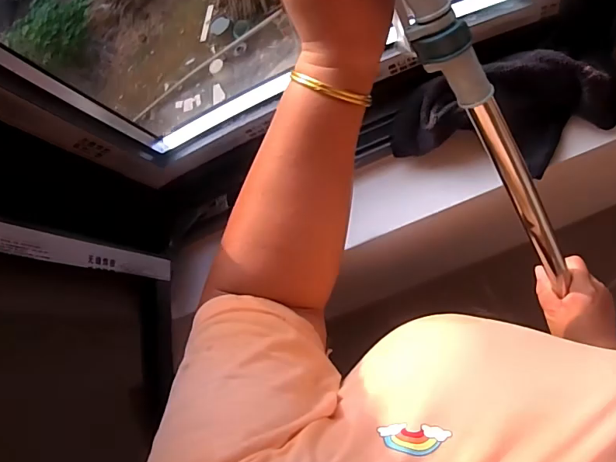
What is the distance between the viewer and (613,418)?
226 millimetres

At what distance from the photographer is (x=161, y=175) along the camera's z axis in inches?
22.91

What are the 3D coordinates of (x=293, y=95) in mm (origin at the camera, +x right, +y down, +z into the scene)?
(-12, -97, 336)

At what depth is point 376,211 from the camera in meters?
0.590

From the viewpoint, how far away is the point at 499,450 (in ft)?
0.703

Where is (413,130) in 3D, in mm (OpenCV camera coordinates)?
(121, -117, 536)

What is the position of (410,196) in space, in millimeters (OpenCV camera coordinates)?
(125, -42, 573)

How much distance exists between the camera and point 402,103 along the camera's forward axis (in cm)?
53.5

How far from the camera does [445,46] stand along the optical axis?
296mm

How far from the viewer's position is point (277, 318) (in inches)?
13.22

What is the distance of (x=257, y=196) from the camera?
353mm

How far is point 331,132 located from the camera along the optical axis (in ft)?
1.097
